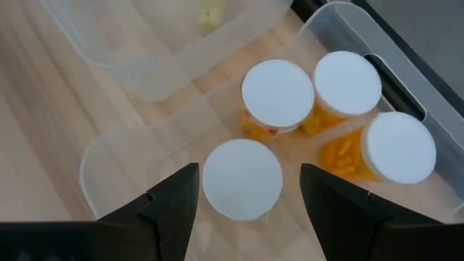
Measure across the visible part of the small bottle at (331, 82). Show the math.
Real span ≈ 4.2 cm
Endpoints: (321, 59), (347, 118)
Apparent span = √((347 − 321)² + (118 − 59)²) = 64 px
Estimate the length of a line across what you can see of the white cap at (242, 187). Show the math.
Real span ≈ 4.4 cm
Endpoints: (242, 139), (242, 220)
Apparent span = 220 − 139 = 81 px
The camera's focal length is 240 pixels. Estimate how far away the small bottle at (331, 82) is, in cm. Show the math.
Distance from the camera = focal length × real span / apparent span = 240 × 4.2 / 64 = 15.8 cm
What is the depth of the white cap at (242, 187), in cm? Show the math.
Distance from the camera = focal length × real span / apparent span = 240 × 4.4 / 81 = 13.0 cm
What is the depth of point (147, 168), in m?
0.197
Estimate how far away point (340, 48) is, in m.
0.230
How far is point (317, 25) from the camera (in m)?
0.232
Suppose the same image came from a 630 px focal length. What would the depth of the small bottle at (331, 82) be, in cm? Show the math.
Distance from the camera = focal length × real span / apparent span = 630 × 4.2 / 64 = 41.3 cm
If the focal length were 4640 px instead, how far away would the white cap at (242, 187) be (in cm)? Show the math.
Distance from the camera = focal length × real span / apparent span = 4640 × 4.4 / 81 = 252.0 cm
